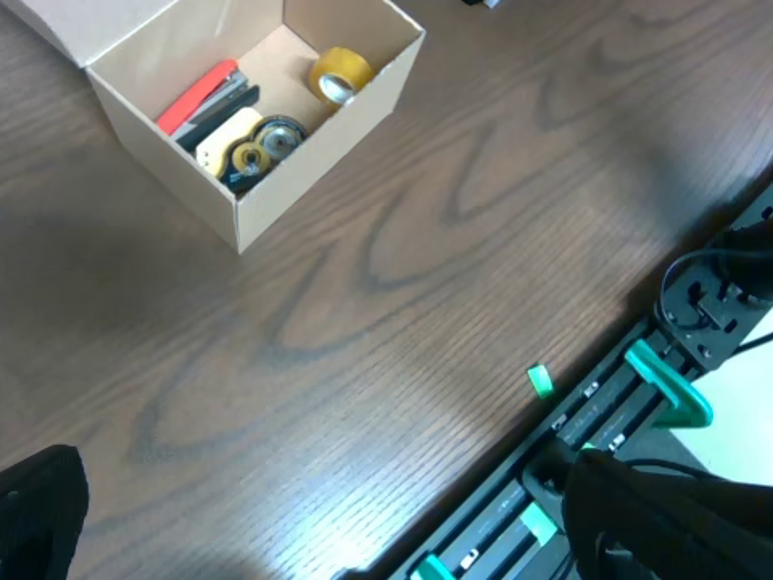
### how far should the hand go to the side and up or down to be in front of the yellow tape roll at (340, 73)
Right 1.5 centimeters and up 4.5 centimeters.

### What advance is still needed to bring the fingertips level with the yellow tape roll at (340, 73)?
37.4 centimeters.

